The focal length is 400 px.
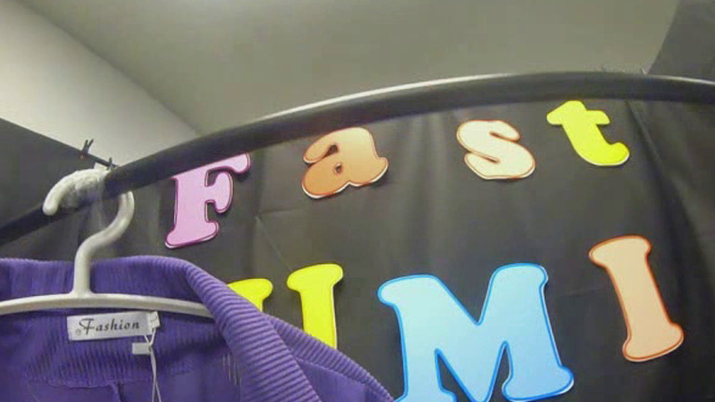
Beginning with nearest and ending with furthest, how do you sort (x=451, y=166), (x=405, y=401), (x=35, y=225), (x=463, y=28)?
(x=35, y=225)
(x=405, y=401)
(x=451, y=166)
(x=463, y=28)

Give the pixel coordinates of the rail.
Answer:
[409,99]

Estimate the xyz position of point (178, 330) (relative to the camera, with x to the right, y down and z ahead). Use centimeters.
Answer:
(-10.4, 8.1, 19.6)

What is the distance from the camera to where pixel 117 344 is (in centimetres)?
17.5

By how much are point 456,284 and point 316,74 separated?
83.49 inches

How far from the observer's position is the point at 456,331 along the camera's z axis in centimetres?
67.6

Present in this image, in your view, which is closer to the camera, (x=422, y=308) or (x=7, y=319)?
(x=7, y=319)

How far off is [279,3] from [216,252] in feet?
5.62

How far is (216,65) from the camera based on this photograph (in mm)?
2295

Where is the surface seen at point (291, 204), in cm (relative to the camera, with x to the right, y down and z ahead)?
(-16.4, 0.6, 98.0)

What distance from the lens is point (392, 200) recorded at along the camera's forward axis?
35.95 inches

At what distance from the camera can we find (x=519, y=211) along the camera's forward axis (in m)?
0.82

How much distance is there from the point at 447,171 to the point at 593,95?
772mm

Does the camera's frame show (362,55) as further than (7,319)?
Yes

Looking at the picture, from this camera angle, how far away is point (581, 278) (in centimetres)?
68.4

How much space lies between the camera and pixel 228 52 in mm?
2214

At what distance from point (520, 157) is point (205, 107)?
240.9 cm

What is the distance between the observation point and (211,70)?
233.8cm
